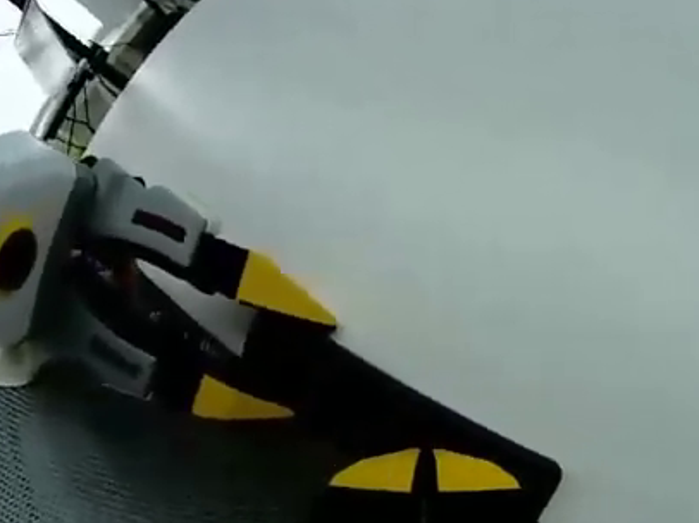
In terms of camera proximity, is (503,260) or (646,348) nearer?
(646,348)

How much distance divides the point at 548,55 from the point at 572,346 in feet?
0.549

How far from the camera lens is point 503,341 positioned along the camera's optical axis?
13.0 cm

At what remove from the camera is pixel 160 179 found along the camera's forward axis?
1.020 ft

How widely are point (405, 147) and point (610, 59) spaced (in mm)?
137

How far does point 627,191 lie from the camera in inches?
4.84

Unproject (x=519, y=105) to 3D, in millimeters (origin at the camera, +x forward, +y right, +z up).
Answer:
(163, 85, 84)

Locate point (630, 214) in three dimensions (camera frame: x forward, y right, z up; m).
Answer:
(0.120, 0.118, 0.022)

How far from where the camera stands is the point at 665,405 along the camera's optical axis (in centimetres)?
9.0

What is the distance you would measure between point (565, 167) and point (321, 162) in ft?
0.443

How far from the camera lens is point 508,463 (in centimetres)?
10.3

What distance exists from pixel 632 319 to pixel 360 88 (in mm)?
206

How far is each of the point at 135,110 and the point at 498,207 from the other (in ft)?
1.838

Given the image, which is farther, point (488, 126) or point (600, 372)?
point (488, 126)

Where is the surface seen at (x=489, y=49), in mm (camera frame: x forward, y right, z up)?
(186, 80, 135)

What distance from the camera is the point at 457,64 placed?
19.2 centimetres

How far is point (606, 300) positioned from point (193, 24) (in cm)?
72.7

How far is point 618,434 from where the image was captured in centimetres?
9.6

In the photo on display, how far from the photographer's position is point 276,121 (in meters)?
0.249

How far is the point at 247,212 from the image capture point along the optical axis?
22.6cm

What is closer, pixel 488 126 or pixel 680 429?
pixel 680 429
